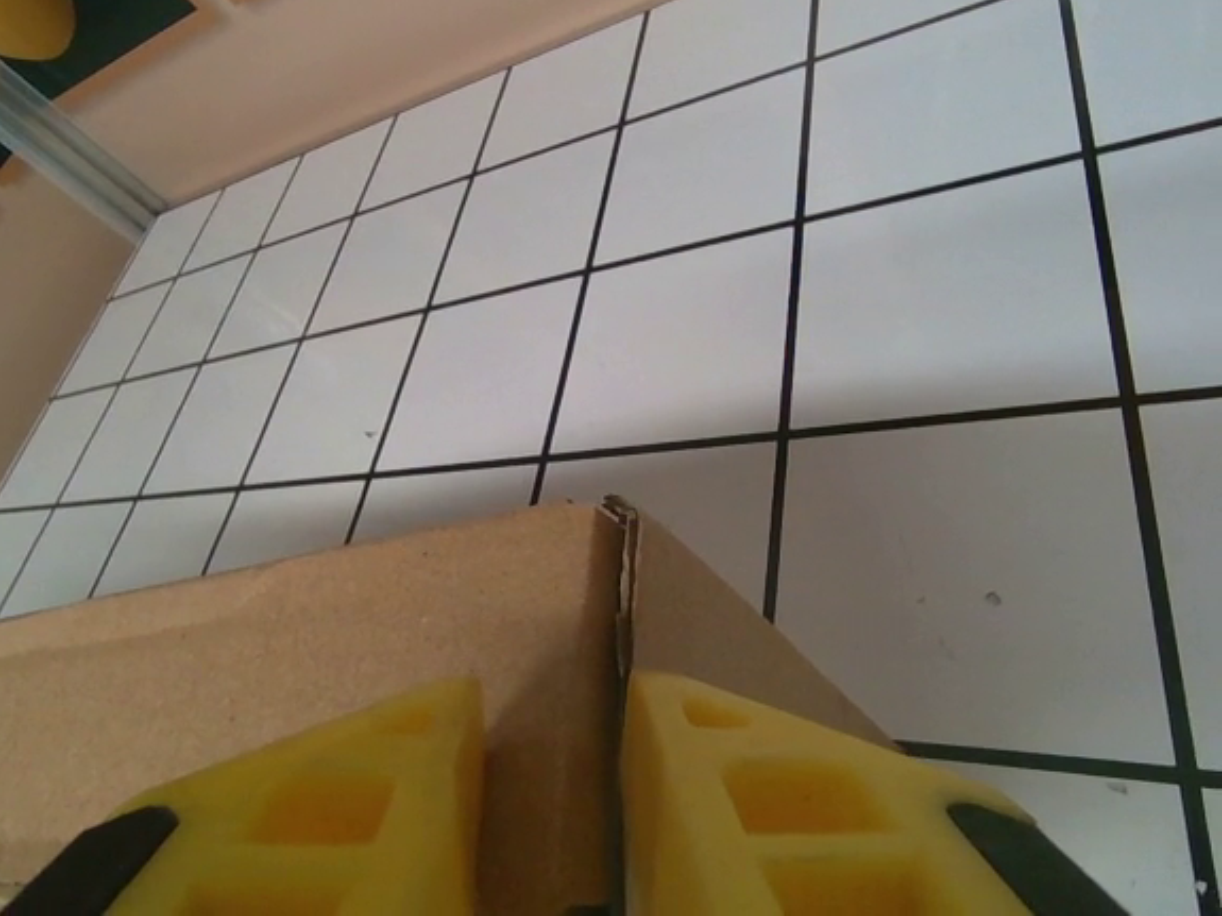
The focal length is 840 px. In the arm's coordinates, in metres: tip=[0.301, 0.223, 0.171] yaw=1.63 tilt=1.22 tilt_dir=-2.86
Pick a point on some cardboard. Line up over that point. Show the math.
Cardboard: pixel (11, 730)
Spot straight below the gripper: (559, 724)
Offset right in the image: about -0.116 m
Offset up in the image: about 0.021 m
Image right, in the arm's axes = (cos(yaw), sin(yaw)) = (cos(1.63), sin(1.63)) = (-0.059, 0.998)
Image up, in the arm's axes = (-sin(yaw), cos(yaw)) = (-0.998, -0.059)
Move = offset right * image right + offset up * image up = -0.116 * (-0.059, 0.998) + 0.021 * (-0.998, -0.059) = (-0.014, -0.117) m
New position = tip + move = (0.301, 0.223) + (-0.014, -0.117) = (0.287, 0.106) m
Length of the move = sqrt((-0.014)^2 + (-0.117)^2) = 0.118 m
Lined up already (within 0.02 m)? 0.118 >= 0.02, so no
